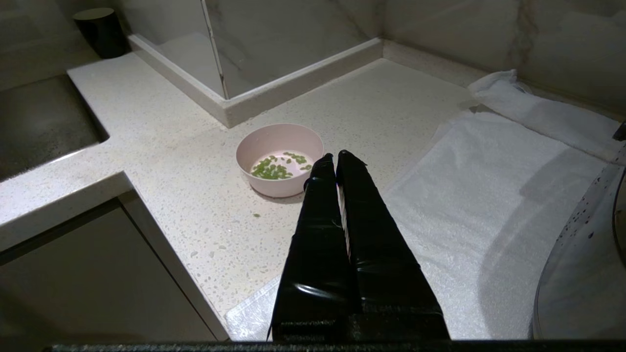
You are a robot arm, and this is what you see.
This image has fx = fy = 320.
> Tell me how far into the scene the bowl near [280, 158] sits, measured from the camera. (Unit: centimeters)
47.9 centimeters
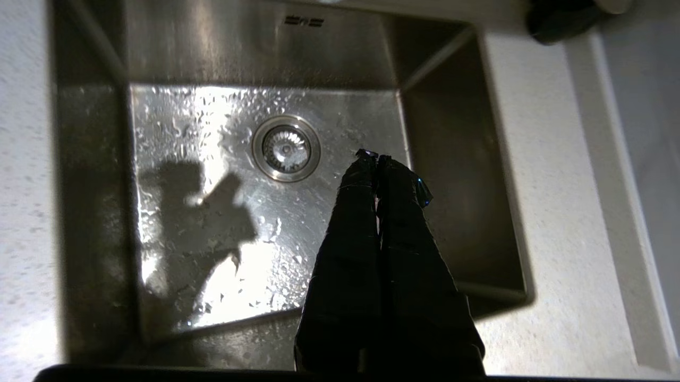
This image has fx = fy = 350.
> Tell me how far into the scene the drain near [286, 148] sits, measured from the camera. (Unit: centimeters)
58.2 centimeters
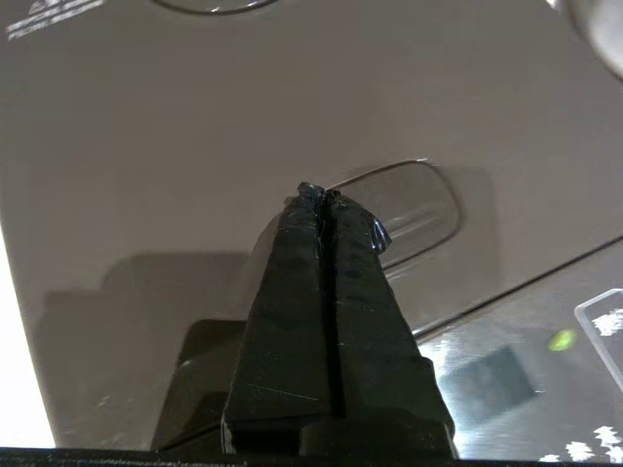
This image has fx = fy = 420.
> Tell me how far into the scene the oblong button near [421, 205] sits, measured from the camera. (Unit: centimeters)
15.8 centimeters
